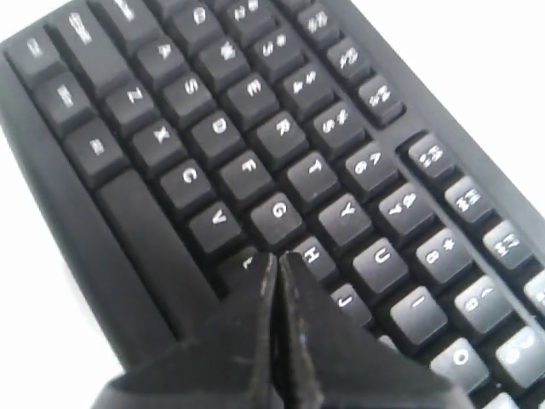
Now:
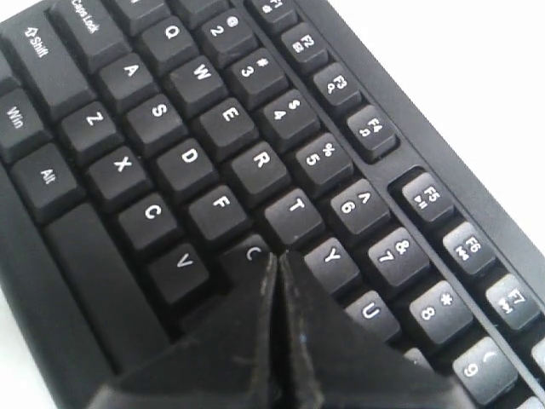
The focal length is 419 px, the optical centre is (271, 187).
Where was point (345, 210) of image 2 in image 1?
[358, 169]
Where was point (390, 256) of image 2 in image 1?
[398, 209]
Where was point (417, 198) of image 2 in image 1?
[422, 158]
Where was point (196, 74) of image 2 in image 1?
[222, 53]
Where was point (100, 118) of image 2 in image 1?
[139, 94]
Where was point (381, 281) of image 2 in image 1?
[391, 230]
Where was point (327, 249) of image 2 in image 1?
[343, 203]
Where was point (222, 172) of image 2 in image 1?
[248, 140]
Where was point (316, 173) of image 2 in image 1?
[331, 138]
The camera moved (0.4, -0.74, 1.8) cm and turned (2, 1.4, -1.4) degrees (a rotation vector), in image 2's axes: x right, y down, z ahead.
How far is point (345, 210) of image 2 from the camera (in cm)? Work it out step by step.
In image 1: (358, 169)
Lens distortion: small
Corrected for the turn = (358, 169) rotated by (-2, -1.4, 1.4) degrees = (348, 186)
Disparity in y = 186 - 210 = -24 px
Pixels from centre = 186 - 187 = -1 px
Depth = (focal length * move down - pixels from centre * move ahead) / disparity = (419 * (-0.74) - (-1) * 1.8) / (-24) = (-310.06 - (-1.8)) / (-24) = -308.26 / (-24) = 12.8 cm
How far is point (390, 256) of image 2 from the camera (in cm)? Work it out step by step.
In image 1: (398, 209)
Lens distortion: small
Corrected for the turn = (398, 209) rotated by (-2, -1.4, 1.4) degrees = (386, 226)
Disparity in y = 226 - 256 = -30 px
Pixels from centre = 226 - 187 = 39 px
Depth = (focal length * move down - pixels from centre * move ahead) / disparity = (419 * (-0.74) - 39 * 1.8) / (-30) = (-310.06 - 70.2) / (-30) = -380.26 / (-30) = 12.7 cm
